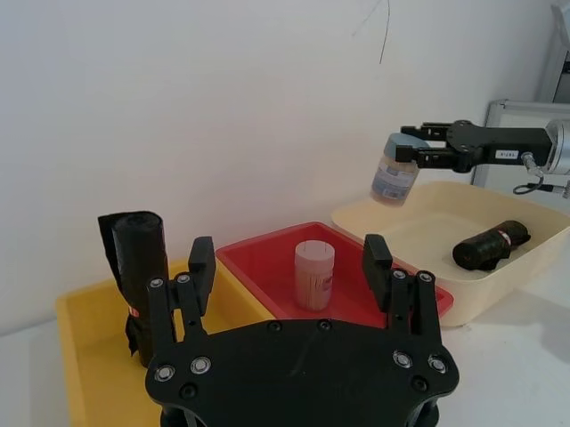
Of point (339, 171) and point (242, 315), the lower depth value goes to point (242, 315).
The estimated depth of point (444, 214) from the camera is 79.9 cm.
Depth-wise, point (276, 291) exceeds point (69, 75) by 15.9 cm.
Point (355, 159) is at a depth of 68.9 cm.
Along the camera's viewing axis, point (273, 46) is 50.4 cm out.
